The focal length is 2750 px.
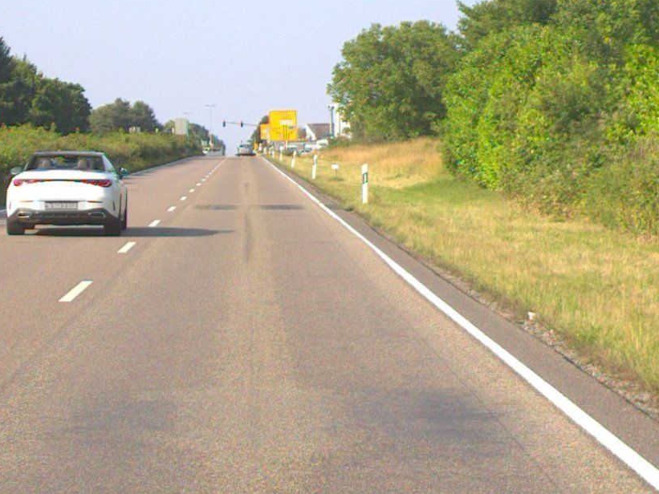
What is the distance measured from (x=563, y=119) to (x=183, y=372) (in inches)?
2011

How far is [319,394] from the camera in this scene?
16877 millimetres

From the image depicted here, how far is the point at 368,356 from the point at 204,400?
3.49m

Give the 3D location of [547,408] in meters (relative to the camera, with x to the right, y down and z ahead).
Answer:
(1.27, 0.94, 16.08)

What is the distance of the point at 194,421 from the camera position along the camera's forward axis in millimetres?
15047

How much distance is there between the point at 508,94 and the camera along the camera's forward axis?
80.0 meters

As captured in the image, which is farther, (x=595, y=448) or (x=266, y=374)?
(x=266, y=374)

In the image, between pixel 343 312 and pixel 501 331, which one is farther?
pixel 343 312

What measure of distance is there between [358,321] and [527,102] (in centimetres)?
4935

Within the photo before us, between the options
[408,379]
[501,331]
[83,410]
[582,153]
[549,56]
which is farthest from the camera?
[549,56]

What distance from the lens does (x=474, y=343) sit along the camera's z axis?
2128 cm

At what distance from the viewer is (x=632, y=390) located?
1783 cm

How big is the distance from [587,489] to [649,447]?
1.79 meters

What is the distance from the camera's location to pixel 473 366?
19001mm

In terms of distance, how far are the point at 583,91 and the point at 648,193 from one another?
758 inches

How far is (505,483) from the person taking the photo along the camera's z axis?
494 inches

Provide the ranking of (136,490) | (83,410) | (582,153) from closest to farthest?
1. (136,490)
2. (83,410)
3. (582,153)

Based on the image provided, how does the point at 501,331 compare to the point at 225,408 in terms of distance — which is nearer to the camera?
the point at 225,408

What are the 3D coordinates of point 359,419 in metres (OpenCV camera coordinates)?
(0.17, 0.96, 15.45)

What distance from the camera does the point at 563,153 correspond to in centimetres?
6327

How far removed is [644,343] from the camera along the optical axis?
20499 millimetres

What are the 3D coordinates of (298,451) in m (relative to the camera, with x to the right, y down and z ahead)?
(-0.15, 1.01, 13.66)

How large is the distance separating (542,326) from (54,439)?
1010cm
